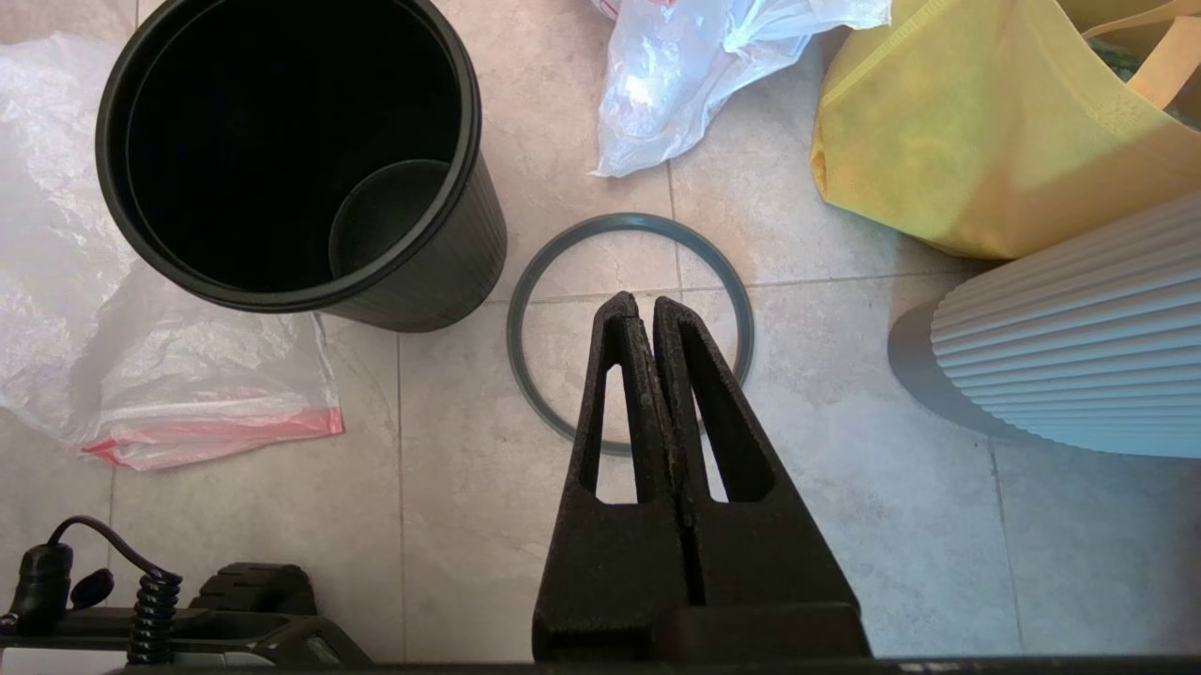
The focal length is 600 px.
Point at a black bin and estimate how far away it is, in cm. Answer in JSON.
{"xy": [297, 184], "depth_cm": 58.1}
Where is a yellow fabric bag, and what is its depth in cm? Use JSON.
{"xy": [995, 148], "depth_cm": 45.9}
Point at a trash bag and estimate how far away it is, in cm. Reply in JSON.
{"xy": [164, 381], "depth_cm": 57.5}
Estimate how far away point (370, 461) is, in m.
0.624
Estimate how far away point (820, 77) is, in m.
0.663
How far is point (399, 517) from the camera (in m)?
0.616
